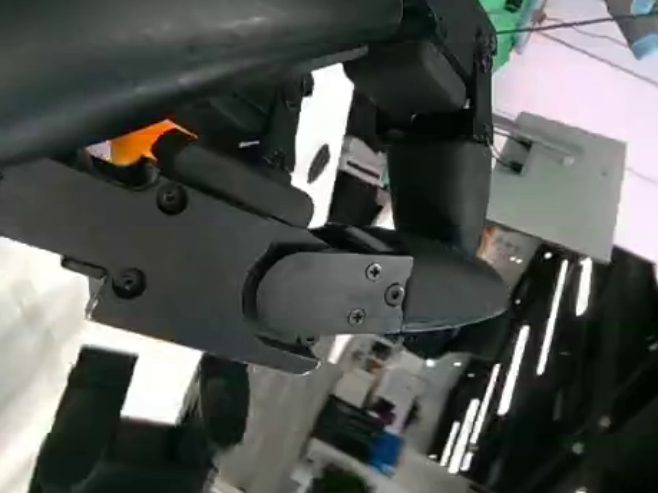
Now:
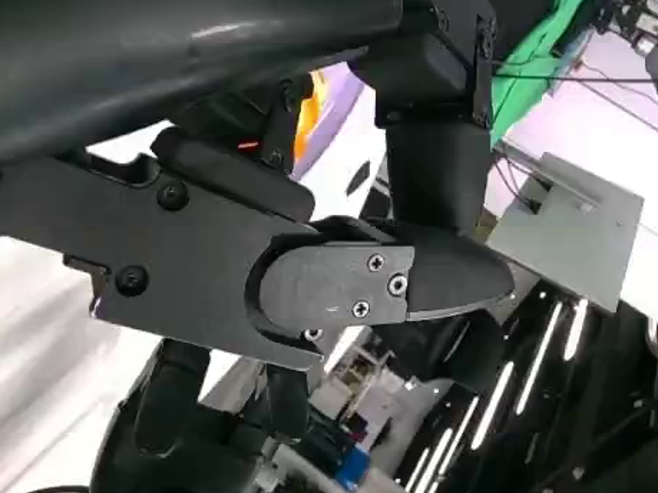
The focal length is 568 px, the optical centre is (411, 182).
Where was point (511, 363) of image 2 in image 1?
[525, 326]
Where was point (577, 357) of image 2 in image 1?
[588, 311]
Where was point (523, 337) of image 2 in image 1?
[535, 299]
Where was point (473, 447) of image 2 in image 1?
[501, 413]
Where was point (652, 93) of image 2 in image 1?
[617, 35]
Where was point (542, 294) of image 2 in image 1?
[547, 255]
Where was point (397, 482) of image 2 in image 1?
[432, 458]
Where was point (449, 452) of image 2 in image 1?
[478, 421]
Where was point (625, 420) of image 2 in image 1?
[643, 364]
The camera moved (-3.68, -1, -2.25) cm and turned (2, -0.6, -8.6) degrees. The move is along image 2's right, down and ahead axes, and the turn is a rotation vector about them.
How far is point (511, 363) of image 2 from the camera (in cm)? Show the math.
Same point in image 1: (525, 326)
Lens distortion: small
With the camera's turn undone = (525, 326) rotated by (-2, 0.6, 8.6) degrees = (508, 364)
Parallax in x = 508 - 511 = -3 px, too small to triangulate
Estimated depth ~ 607.5 cm
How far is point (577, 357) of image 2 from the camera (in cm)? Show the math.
Same point in image 1: (588, 311)
Lens distortion: small
With the camera's turn undone = (588, 311) rotated by (-2, 0.6, 8.6) degrees = (573, 358)
Parallax in x = 573 - 577 = -4 px, too small to triangulate
Estimated depth ~ 556.7 cm
